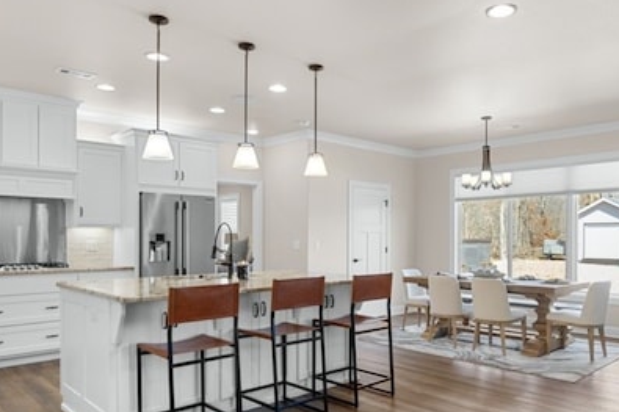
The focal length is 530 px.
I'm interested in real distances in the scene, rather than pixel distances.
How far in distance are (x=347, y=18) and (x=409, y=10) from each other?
413 millimetres

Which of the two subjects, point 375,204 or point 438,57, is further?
point 375,204

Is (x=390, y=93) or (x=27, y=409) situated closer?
(x=27, y=409)

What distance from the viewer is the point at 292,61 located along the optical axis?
442 centimetres

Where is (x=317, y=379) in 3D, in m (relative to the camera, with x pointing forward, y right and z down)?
(4.13, 0.07, 1.39)

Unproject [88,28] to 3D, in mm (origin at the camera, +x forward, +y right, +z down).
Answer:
(3812, -1522, -1217)

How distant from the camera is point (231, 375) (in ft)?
11.9

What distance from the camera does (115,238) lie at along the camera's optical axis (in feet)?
20.9

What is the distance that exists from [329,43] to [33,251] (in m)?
3.92

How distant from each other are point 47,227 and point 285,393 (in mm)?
3461

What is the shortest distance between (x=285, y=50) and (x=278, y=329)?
212 cm

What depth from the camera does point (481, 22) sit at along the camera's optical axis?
3510mm

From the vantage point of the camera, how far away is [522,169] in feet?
24.3

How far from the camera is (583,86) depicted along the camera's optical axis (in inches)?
195

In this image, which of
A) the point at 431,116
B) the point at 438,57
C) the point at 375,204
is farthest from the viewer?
the point at 375,204

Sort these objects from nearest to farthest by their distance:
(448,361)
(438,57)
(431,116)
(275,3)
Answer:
1. (275,3)
2. (438,57)
3. (448,361)
4. (431,116)

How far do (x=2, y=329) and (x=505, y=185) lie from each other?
18.8 feet

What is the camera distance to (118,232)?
6.35m

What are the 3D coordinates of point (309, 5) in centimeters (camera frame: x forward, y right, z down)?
(335, 1, -124)

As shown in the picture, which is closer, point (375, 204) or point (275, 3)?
point (275, 3)

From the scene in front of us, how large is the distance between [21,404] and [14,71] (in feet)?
9.20

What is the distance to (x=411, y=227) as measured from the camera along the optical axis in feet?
28.5

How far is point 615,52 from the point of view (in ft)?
13.3
